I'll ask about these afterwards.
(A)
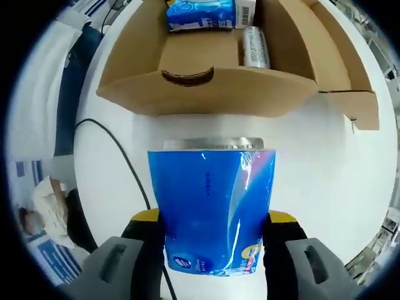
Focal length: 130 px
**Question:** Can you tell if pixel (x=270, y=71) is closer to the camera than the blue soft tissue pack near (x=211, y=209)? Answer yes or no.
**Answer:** yes

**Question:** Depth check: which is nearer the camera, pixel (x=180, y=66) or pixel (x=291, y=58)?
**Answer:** Pixel (x=291, y=58) is closest.

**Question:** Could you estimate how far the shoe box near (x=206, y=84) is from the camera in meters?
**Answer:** The depth is 0.073 m.

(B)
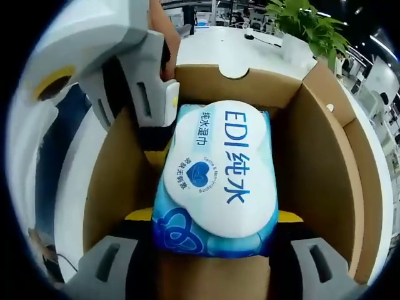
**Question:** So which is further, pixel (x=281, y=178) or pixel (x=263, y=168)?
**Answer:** Farther: pixel (x=281, y=178)

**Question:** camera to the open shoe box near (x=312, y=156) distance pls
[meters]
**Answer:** 0.090 m or so.

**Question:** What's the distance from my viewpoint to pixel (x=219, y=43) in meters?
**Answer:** Its depth is about 0.426 m.

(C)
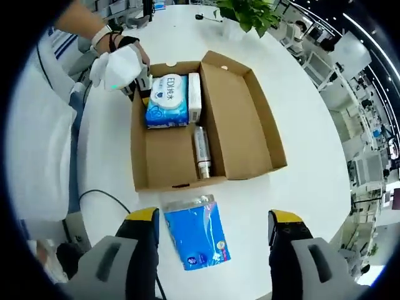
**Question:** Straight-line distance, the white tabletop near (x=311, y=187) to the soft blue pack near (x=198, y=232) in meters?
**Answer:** It's about 0.418 m.

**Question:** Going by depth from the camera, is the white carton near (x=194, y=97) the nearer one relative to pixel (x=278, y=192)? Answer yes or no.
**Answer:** yes

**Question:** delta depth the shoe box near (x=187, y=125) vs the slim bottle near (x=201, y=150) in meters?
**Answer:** The shoe box near (x=187, y=125) sits 0.044 m further back.

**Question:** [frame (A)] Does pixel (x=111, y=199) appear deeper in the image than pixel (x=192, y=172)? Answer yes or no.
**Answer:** yes

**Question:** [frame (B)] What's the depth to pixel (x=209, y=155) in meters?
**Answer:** Depth: 0.085 m.

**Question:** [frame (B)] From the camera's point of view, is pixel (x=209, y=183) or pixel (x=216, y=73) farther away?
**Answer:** Farther: pixel (x=216, y=73)

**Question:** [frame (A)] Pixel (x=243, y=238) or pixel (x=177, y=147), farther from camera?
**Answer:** Pixel (x=177, y=147), it's more distant.

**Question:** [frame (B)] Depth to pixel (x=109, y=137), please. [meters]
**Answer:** 0.063 m or so.

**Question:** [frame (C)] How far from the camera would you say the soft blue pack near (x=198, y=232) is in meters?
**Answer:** The soft blue pack near (x=198, y=232) sits about 0.200 m away.

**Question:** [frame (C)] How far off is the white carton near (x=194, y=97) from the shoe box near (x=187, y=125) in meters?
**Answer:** Around 0.077 m.

